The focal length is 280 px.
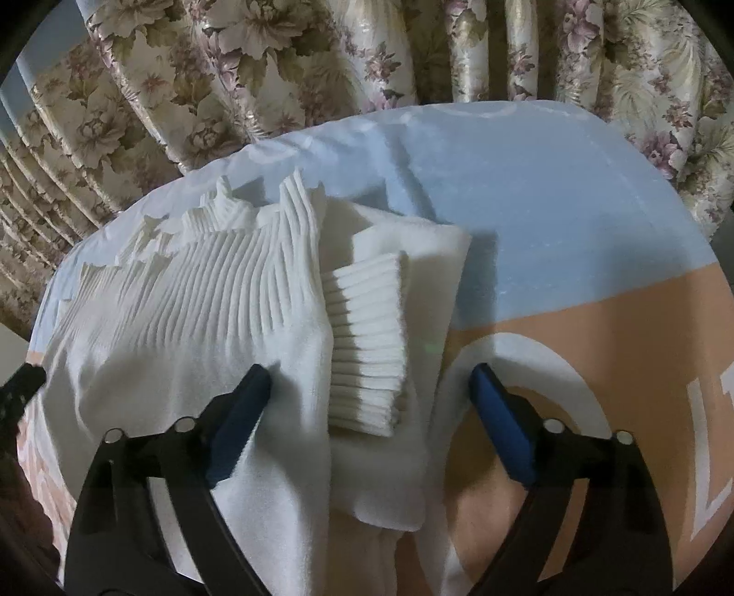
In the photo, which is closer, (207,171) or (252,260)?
(252,260)

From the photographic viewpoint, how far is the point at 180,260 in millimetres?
169

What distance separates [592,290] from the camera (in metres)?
0.11

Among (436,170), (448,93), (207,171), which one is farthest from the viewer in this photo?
(448,93)

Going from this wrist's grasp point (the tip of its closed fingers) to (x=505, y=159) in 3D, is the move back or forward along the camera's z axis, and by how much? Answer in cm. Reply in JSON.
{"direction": "forward", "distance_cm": 4.0}

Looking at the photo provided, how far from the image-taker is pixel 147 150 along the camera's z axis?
447mm

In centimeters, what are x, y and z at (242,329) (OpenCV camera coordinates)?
(-5.8, 1.7, 12.2)

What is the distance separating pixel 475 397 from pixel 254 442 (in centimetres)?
8.6

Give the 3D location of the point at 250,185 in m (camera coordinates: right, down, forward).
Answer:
(-0.103, -0.095, 0.222)

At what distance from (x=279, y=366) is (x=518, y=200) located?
15.8 centimetres

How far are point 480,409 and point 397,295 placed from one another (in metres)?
0.05

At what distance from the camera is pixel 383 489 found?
0.243ft

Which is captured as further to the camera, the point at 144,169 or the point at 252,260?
the point at 144,169

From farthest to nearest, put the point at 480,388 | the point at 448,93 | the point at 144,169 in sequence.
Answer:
the point at 144,169
the point at 448,93
the point at 480,388

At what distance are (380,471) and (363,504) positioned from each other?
0.042 ft

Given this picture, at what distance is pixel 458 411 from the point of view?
0.10m

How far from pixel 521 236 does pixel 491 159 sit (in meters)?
0.07

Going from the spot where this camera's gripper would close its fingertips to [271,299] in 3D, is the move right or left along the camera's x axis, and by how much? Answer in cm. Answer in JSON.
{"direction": "left", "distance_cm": 4.5}

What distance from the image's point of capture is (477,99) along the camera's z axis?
1.081ft

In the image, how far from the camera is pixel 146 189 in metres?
0.49

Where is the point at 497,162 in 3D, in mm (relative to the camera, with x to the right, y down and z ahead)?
(91, -91, 168)

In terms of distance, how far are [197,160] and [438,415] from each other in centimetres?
61.4

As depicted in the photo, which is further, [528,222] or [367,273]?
[528,222]

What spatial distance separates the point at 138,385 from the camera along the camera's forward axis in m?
0.12

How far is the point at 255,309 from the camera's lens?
12.5 cm

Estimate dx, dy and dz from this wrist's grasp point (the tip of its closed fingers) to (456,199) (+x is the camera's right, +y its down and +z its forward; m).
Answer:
(0.053, -0.093, 0.029)

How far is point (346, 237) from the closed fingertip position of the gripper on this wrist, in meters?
0.06
